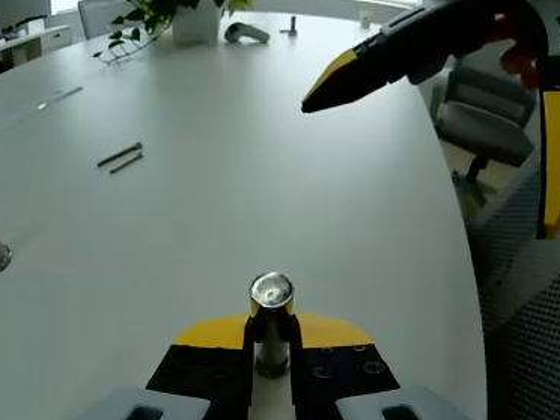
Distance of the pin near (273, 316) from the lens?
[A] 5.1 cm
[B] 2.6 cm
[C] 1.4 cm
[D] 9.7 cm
[D]
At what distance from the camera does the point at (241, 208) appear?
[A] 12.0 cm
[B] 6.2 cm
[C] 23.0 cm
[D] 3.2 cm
[C]
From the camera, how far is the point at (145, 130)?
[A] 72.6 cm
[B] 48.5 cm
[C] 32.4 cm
[C]
